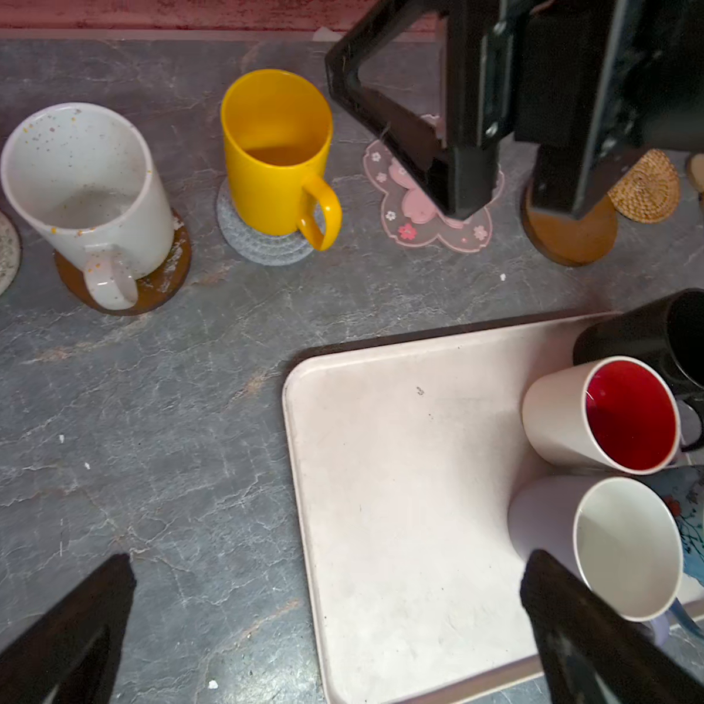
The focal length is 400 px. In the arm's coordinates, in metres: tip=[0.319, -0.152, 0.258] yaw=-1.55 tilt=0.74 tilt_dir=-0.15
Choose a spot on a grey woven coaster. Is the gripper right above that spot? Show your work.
Grey woven coaster: at (267, 250)
Going straight down, the gripper lands at: (281, 494)
Error right in the picture ~ -0.019 m
Error up in the picture ~ 0.203 m
Picture right, in the arm's axes = (cos(yaw), sin(yaw)) = (cos(-1.55), sin(-1.55)) = (0.021, -1.000)
Picture up, in the arm's axes = (-sin(yaw), cos(yaw)) = (1.000, 0.021)
Move = error right * picture right + error up * picture up = -0.019 * (0.021, -1.000) + 0.203 * (1.000, 0.021) = (0.203, 0.023) m
Target = tip + move = (0.319, -0.152) + (0.203, 0.023) = (0.522, -0.129) m
Length of the move = sqrt(0.203**2 + 0.023**2) = 0.204 m
Lined up (within 0.02 m)? 0.204 >= 0.02, so no
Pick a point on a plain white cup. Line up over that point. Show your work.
Plain white cup: at (80, 177)
Going straight down, the gripper lands at: (281, 494)
Error right in the picture ~ -0.167 m
Error up in the picture ~ 0.229 m
Picture right, in the arm's axes = (cos(yaw), sin(yaw)) = (cos(-1.55), sin(-1.55)) = (0.021, -1.000)
Picture up, in the arm's axes = (-sin(yaw), cos(yaw)) = (1.000, 0.021)
Move = error right * picture right + error up * picture up = -0.167 * (0.021, -1.000) + 0.229 * (1.000, 0.021) = (0.225, 0.172) m
Target = tip + move = (0.319, -0.152) + (0.225, 0.172) = (0.544, 0.020) m
Length of the move = sqrt(0.225**2 + 0.172**2) = 0.283 m
Lined up before the move (within 0.02 m)? 0.283 >= 0.02, so no
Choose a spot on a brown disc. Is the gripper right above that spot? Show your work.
Brown disc: at (572, 243)
Going straight down, the gripper lands at: (281, 494)
Error right in the picture ~ 0.301 m
Error up in the picture ~ 0.235 m
Picture right, in the arm's axes = (cos(yaw), sin(yaw)) = (cos(-1.55), sin(-1.55)) = (0.021, -1.000)
Picture up, in the arm's axes = (-sin(yaw), cos(yaw)) = (1.000, 0.021)
Move = error right * picture right + error up * picture up = 0.301 * (0.021, -1.000) + 0.235 * (1.000, 0.021) = (0.241, -0.296) m
Target = tip + move = (0.319, -0.152) + (0.241, -0.296) = (0.560, -0.448) m
Length of the move = sqrt(0.241**2 + (-0.296)**2) = 0.382 m
Lined up (within 0.02 m)? 0.382 >= 0.02, so no
